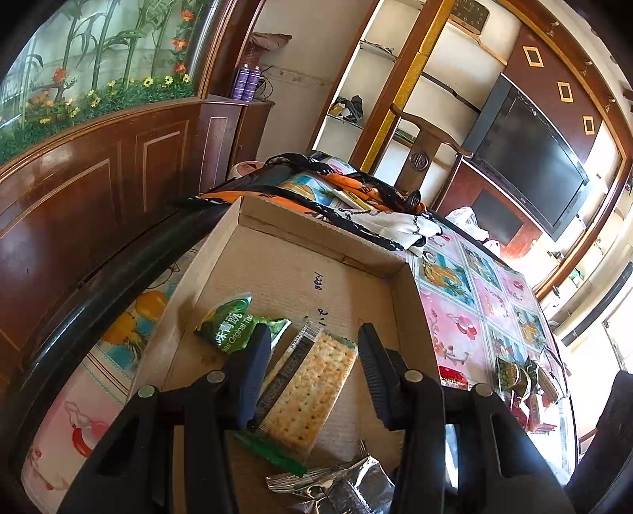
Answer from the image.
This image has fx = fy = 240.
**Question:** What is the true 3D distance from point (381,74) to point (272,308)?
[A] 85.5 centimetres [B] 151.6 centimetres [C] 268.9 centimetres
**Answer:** B

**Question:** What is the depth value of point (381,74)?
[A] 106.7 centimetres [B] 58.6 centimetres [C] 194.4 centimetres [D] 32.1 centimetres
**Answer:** A

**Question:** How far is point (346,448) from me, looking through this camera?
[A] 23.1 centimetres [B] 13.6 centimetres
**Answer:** B

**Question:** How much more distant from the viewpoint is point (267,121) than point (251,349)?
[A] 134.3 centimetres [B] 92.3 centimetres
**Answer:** A

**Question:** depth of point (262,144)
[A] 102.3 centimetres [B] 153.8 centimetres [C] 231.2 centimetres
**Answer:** B

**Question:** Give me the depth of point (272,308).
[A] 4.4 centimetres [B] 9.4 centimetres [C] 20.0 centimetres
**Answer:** C

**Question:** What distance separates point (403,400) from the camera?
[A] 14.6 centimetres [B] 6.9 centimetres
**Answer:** B

